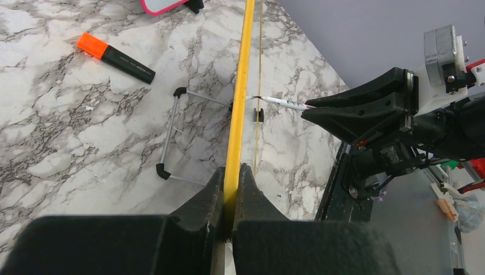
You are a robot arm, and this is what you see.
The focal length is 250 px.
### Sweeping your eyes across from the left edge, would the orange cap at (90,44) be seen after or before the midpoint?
before

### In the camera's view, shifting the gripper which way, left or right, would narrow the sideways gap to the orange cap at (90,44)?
left

